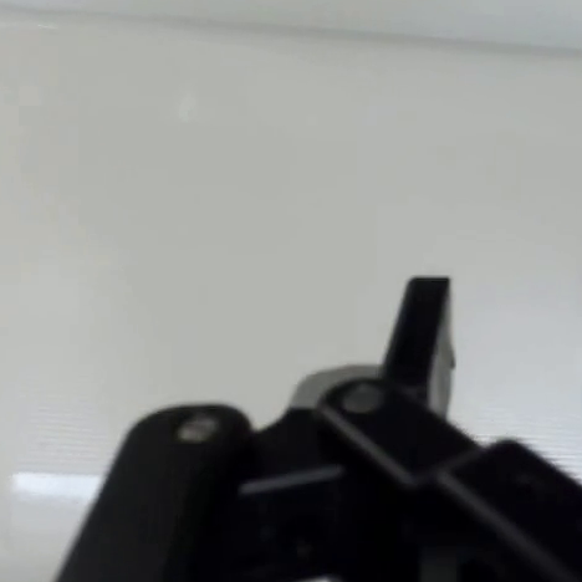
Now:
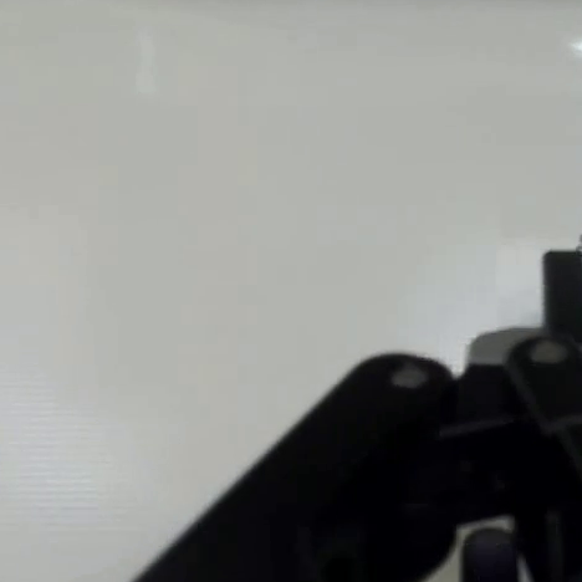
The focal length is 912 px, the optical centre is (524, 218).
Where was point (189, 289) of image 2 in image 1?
[319, 284]
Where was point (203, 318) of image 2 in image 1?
[330, 310]
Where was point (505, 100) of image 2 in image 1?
out of view
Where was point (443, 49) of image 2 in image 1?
[536, 96]
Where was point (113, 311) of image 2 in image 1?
[255, 299]
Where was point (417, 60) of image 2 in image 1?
[514, 104]
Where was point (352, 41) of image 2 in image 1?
[459, 86]
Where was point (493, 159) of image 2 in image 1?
[577, 191]
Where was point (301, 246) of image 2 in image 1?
[414, 255]
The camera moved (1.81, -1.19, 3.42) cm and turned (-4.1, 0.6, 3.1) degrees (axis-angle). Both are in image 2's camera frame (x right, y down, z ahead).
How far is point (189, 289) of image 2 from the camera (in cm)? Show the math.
Same point in image 1: (319, 284)
Lens distortion: small
Corrected for the turn = (319, 284) rotated by (4.1, -0.6, -3.1) degrees = (312, 230)
Parallax in x = 312 − 189 = 123 px
Pixels from centre = 312 − 524 = -212 px
Depth = (focal length × move right − pixels from centre × move ahead) / parallax = (912 × 1.81 − (-212) × 3.42) / 123 = (1650.72 − (-725.04)) / 123 = 2375.76 / 123 = 19.3 cm
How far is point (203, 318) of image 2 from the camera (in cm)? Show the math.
Same point in image 1: (330, 310)
Lens distortion: small
Corrected for the turn = (330, 310) rotated by (4.1, -0.6, -3.1) degrees = (324, 255)
Parallax in x = 324 − 203 = 121 px
Pixels from centre = 324 − 524 = -200 px
Depth = (focal length × move right − pixels from centre × move ahead) / parallax = (912 × 1.81 − (-200) × 3.42) / 121 = (1650.72 − (-684)) / 121 = 2334.72 / 121 = 19.3 cm
